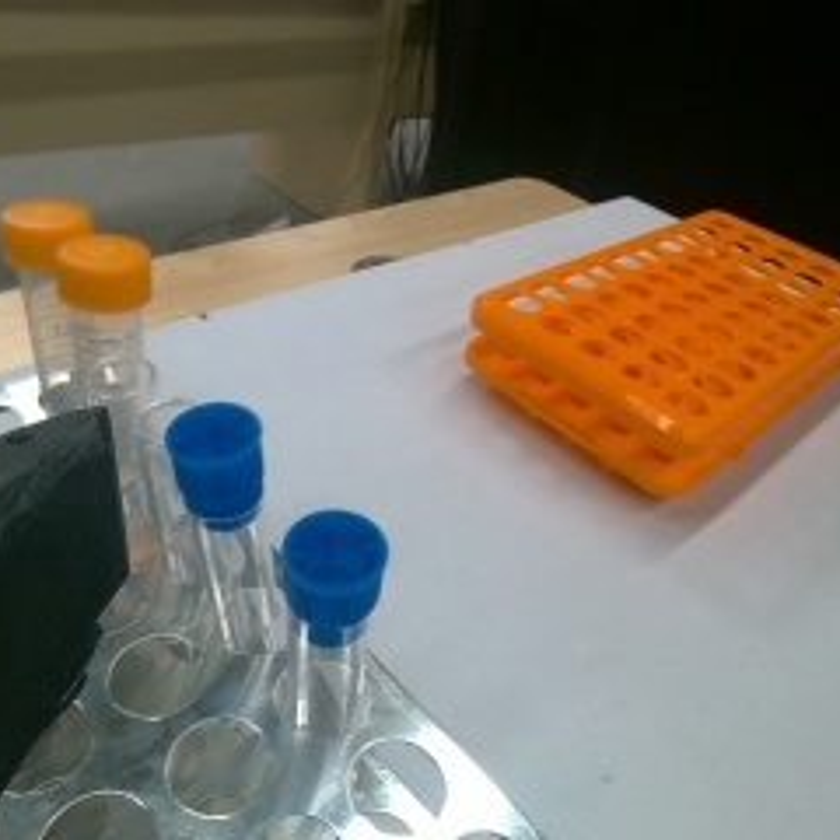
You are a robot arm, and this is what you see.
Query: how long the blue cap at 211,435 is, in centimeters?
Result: Approximately 2.1 centimeters.
